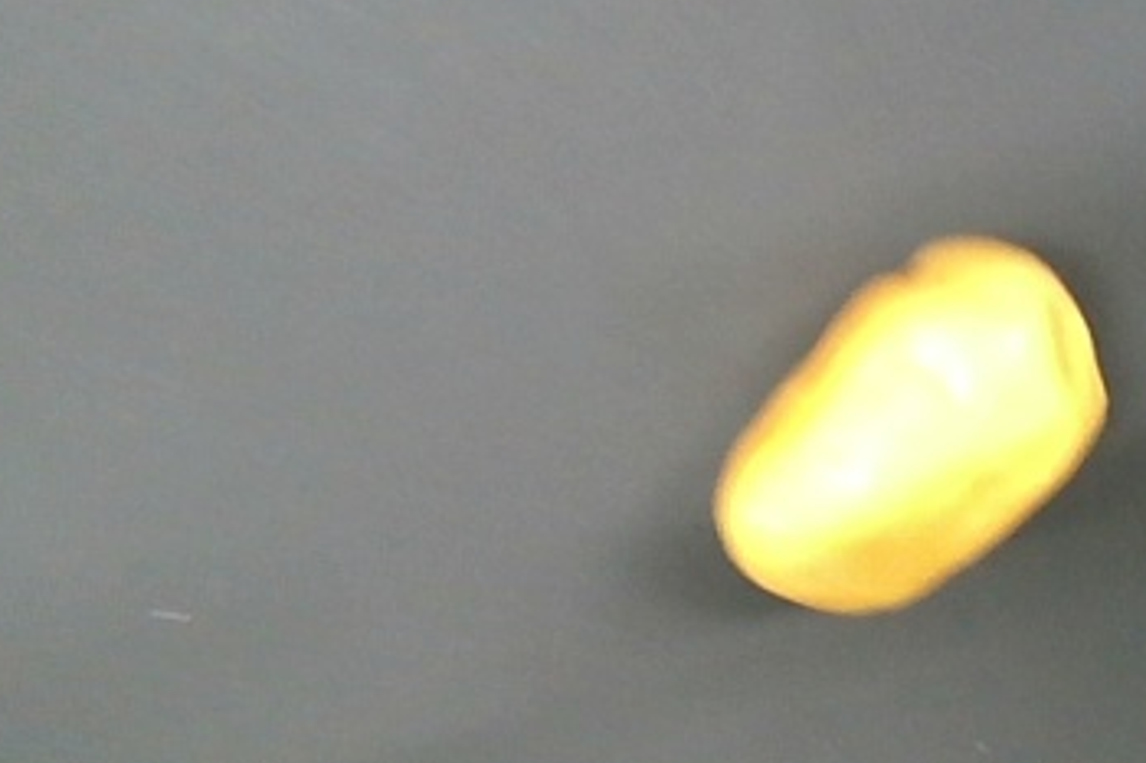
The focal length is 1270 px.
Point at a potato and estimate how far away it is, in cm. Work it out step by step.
Position in the image: (918, 424)
Opposite edges: (760, 588), (1063, 285)
Span in pixels = √((1063 - 760)² + (588 - 285)²) = 429 px
Physical span ≈ 9.4 cm
Distance = focal length × physical span / span in pixels = 1270 × 9.4 / 429 = 27.8 cm
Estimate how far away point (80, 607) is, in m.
0.325
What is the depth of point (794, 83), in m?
0.290
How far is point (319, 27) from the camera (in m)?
0.286
